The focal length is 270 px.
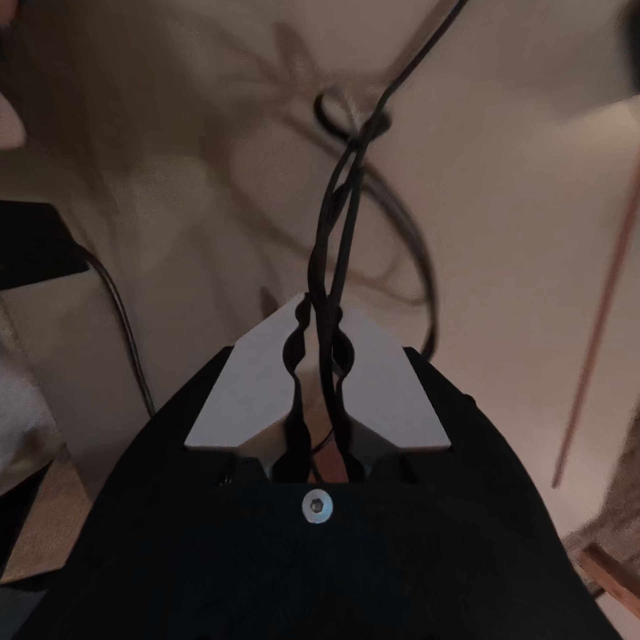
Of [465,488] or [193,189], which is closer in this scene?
[465,488]

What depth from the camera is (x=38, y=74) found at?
0.139 meters

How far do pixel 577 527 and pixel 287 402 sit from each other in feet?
2.578

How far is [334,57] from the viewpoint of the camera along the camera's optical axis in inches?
7.02

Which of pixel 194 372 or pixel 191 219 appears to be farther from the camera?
pixel 194 372

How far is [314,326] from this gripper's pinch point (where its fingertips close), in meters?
0.079

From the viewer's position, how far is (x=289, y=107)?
0.586 feet

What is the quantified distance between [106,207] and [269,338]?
14.8 cm

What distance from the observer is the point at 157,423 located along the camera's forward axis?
0.230ft

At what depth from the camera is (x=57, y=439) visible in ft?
0.932

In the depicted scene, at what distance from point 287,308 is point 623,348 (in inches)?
21.50

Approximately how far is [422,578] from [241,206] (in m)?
0.200

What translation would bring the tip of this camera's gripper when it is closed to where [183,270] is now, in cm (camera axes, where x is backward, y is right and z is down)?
(-3.3, -9.5, -2.1)

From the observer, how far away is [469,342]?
0.295 meters

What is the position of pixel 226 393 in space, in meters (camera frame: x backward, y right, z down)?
(-0.078, -0.027, 0.022)

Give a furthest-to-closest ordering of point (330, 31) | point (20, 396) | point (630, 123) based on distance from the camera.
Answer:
point (630, 123) → point (20, 396) → point (330, 31)

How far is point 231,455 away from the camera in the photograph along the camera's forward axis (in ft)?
0.207

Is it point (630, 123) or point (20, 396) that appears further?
point (630, 123)

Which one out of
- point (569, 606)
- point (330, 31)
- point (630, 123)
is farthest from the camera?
point (630, 123)

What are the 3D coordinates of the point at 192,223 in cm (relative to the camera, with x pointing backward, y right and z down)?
(-18.0, -8.6, -6.5)

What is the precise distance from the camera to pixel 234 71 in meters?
0.164

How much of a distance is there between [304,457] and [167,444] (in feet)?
0.733

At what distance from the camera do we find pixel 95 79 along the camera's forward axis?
14.6 cm

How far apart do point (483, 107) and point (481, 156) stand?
36 millimetres

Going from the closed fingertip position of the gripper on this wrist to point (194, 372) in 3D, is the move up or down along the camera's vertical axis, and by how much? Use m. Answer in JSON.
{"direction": "down", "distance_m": 0.054}

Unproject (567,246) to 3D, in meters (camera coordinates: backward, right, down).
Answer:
(-0.301, 0.277, -0.082)

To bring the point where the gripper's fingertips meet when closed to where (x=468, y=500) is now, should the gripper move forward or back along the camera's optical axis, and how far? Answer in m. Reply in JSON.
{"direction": "back", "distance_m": 0.099}
